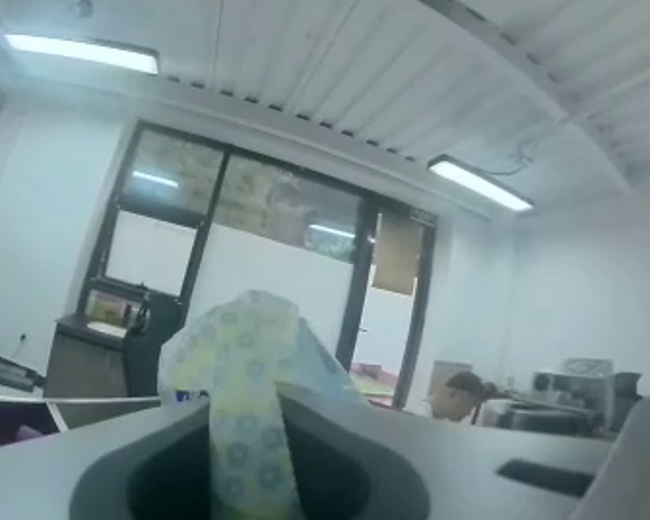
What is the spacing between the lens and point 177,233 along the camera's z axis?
7.831ft

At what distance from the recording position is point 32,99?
1540 millimetres

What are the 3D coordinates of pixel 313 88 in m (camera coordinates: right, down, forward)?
(-0.034, -1.327, 2.100)

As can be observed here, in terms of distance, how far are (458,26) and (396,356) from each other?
3.022 m

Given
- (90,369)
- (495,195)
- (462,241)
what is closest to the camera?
(90,369)

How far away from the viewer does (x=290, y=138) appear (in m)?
2.494

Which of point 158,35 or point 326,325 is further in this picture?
point 326,325

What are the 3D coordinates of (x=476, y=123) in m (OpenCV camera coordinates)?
(1.237, -1.037, 2.192)

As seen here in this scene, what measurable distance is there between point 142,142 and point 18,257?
1.528m

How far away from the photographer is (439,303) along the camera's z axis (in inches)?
130.72

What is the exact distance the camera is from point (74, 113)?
5.705ft

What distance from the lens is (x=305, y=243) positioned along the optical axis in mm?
2931

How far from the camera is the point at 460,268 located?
3422 mm

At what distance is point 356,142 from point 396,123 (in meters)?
0.457

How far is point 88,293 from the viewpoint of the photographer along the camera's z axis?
1936mm

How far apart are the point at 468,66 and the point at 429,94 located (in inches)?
14.45

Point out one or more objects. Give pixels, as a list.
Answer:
- thin pale packet (253, 418)

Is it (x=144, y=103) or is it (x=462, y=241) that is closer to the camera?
(x=144, y=103)
